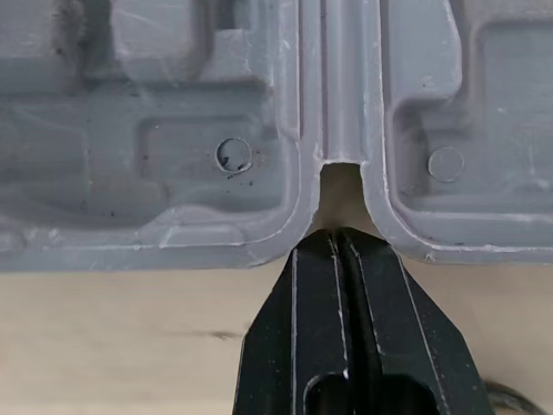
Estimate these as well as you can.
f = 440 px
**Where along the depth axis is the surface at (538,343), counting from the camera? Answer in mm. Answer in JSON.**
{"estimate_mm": 100}

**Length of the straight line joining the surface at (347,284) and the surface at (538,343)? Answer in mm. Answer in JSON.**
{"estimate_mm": 59}

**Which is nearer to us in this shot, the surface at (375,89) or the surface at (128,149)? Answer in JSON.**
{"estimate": "surface at (375,89)"}

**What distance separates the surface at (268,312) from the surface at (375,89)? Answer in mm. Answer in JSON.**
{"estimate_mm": 46}

